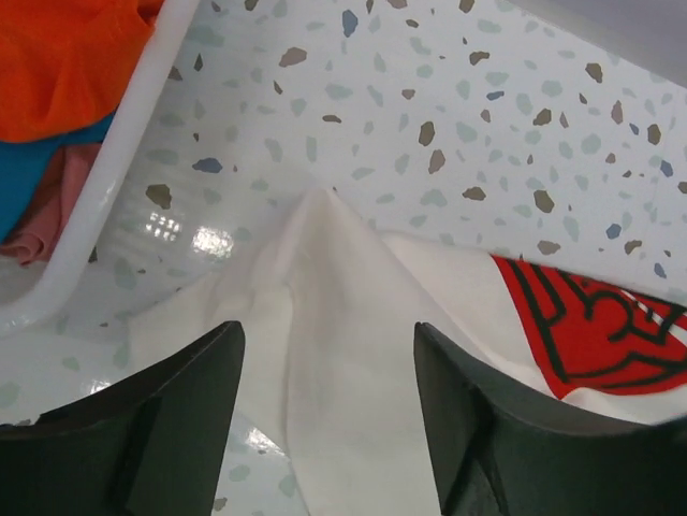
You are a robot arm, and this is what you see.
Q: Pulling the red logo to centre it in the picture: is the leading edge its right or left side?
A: Left.
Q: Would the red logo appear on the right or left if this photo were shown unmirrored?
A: Right.
